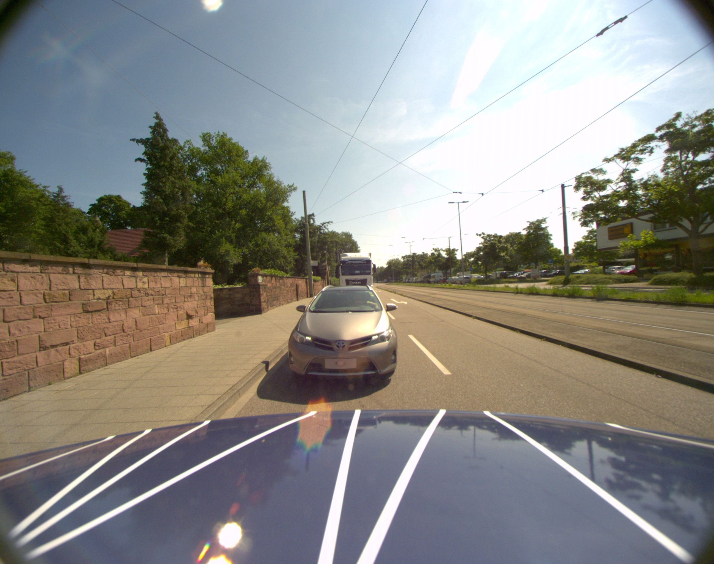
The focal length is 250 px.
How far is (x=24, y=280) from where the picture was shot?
3.55 m

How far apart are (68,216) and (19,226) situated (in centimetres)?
760

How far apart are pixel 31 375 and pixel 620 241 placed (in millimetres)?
41142

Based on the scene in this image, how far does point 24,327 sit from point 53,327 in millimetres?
353

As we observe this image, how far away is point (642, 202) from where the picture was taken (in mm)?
17839

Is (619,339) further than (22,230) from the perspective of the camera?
No

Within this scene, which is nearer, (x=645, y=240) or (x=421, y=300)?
(x=421, y=300)

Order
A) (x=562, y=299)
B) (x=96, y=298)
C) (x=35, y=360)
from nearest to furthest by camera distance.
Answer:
(x=35, y=360), (x=96, y=298), (x=562, y=299)

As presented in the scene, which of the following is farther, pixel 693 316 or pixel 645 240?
pixel 645 240

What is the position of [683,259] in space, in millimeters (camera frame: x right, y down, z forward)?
(30953, -2372, 23914)

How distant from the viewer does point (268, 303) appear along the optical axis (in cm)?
1375

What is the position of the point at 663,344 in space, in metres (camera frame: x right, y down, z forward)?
(6.47, 1.26, 5.31)

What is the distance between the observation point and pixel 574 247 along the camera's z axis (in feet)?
173

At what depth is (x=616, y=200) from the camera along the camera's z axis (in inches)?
688

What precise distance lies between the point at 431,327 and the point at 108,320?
8.32 metres

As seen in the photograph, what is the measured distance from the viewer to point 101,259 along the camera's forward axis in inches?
744

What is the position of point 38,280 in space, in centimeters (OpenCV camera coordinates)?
(-472, -6, 371)

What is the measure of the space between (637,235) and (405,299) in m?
25.8

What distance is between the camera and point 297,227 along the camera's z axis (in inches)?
1456

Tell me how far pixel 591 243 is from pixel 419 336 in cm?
6363

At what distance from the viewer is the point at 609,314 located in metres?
8.77

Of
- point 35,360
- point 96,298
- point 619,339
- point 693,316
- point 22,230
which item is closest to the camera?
point 35,360

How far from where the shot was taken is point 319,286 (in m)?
31.5
